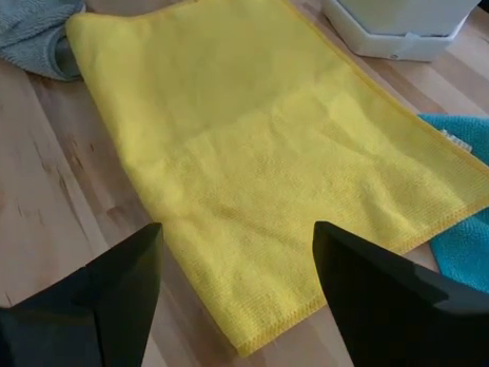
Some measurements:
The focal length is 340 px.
Q: In this photo, is the small turquoise towel located at [488, 250] on the right or the left side of the gripper?
A: right
Q: In the camera image, which side of the gripper is the bright yellow microfiber towel located at [268, 143] on: left or right?
A: right
Q: To end up at the cloth located at [12, 18], should the small turquoise towel located at [488, 250] be nudged left or right?
A: left
Q: Would a 0.09 m forward shift leave the gripper's fingertips short of the bright yellow microfiber towel located at [268, 143]?
A: yes
